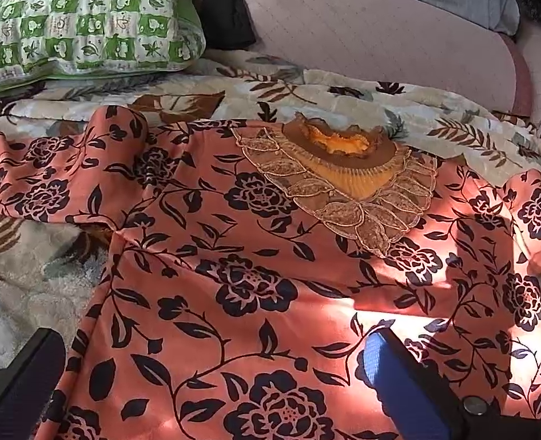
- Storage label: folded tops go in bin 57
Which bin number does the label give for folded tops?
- The label says folded tops go in bin 57.
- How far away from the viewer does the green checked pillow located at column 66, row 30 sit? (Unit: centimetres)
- 39.5 cm.
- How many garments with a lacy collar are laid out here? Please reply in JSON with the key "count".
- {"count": 1}
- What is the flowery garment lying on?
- A cream blanket with a leaf pattern
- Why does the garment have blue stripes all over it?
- It doesn't; it has dark flowers and leaves.
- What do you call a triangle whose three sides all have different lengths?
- A scalene triangle
